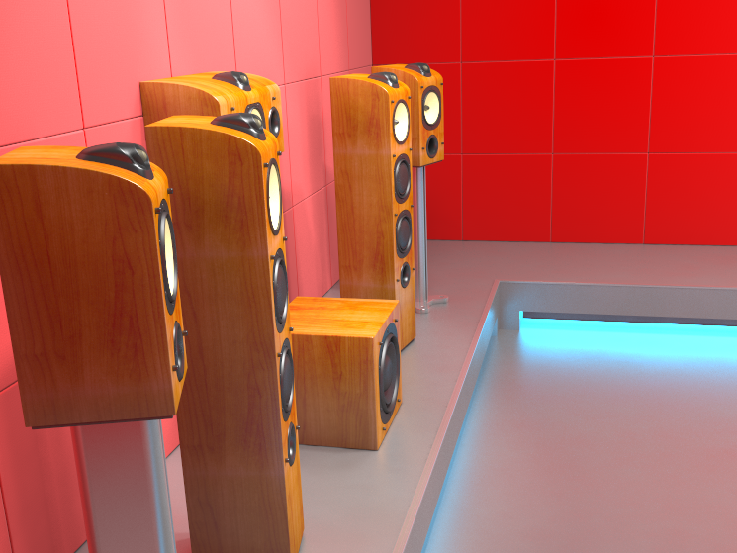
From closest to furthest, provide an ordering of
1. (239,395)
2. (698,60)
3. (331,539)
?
(239,395) → (331,539) → (698,60)

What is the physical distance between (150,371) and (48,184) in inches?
12.4

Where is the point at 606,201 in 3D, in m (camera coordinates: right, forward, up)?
(1.31, 4.83, 0.41)

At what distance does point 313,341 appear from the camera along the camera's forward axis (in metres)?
2.55

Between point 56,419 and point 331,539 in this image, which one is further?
point 331,539

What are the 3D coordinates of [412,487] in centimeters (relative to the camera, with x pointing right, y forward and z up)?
(12, 239, -58)

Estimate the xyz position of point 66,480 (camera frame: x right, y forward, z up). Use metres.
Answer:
(-0.73, 2.10, -0.49)

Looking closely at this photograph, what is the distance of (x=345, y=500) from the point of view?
92.1 inches

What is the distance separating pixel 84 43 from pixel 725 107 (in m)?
3.52

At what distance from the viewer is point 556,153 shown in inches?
190

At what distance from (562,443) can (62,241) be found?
7.50ft

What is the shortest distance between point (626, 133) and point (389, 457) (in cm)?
283

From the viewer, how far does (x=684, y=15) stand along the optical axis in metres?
4.48

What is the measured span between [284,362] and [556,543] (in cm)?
113

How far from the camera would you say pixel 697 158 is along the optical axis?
4.66 metres

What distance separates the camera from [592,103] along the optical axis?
471cm

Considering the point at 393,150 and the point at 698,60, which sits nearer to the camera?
the point at 393,150

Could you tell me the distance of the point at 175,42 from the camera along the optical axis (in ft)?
8.51

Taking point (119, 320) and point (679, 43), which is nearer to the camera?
point (119, 320)

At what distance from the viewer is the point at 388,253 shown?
3242mm

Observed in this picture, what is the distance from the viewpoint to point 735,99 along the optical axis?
4533 mm

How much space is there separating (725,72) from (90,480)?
4062mm

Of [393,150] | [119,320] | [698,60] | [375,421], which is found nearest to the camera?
[119,320]
